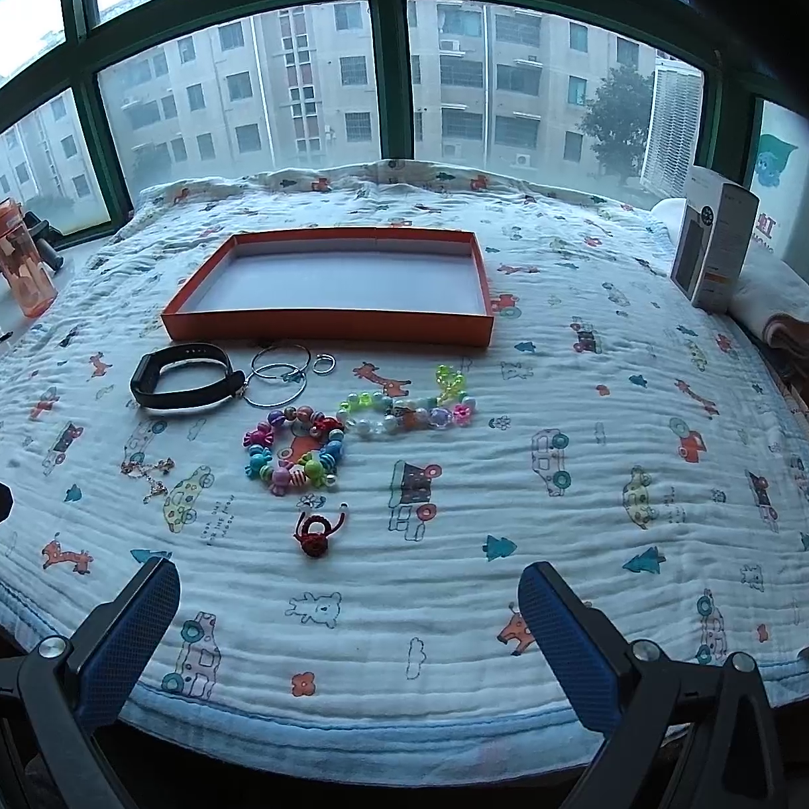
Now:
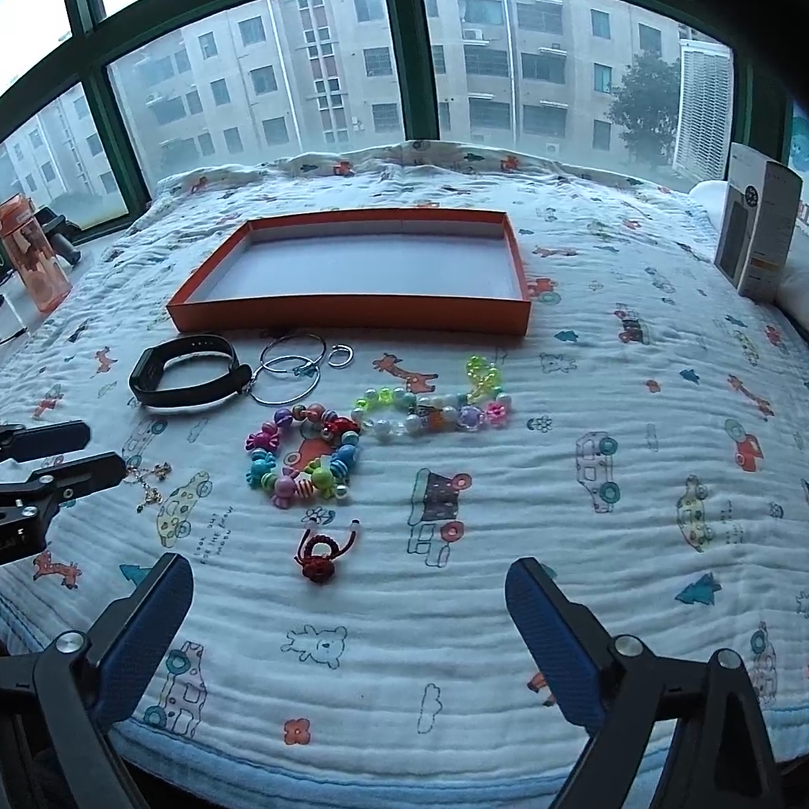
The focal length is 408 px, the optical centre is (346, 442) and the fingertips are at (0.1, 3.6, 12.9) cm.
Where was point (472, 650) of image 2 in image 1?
[447, 609]
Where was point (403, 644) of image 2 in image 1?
[389, 605]
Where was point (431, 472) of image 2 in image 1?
[407, 464]
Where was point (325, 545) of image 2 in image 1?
[319, 524]
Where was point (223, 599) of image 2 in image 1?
[231, 575]
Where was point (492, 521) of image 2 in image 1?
[460, 503]
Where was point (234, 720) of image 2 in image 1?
[246, 678]
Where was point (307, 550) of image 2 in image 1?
[304, 529]
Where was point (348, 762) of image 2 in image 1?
[349, 709]
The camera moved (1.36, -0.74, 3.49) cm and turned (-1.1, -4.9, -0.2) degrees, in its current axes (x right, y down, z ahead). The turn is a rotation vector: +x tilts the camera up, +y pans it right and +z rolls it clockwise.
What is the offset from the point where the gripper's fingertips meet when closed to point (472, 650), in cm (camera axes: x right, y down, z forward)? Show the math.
Match in image 1: (447, 609)
Lens distortion: too large to triangulate
Depth by eye ≈ 14.9 cm
Right of the camera ≈ 5.3 cm
Down from the camera ≈ 8.7 cm
From the fingertips = (right, down, depth) - fingertips = (5.3, 8.7, 14.9) - (0.1, 3.6, 12.9) = (5.2, 5.1, 2.0) cm
Would the fingertips close on that exact spot? no
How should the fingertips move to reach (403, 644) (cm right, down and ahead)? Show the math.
Match in image 1: (389, 605)
Lens distortion: too large to triangulate
Depth by eye ≈ 15.5 cm
Right of the camera ≈ 2.4 cm
Down from the camera ≈ 8.5 cm
From the fingertips = (right, down, depth) - fingertips = (2.4, 8.5, 15.5) - (0.1, 3.6, 12.9) = (2.3, 4.9, 2.6) cm
Would the fingertips close on that exact spot? no
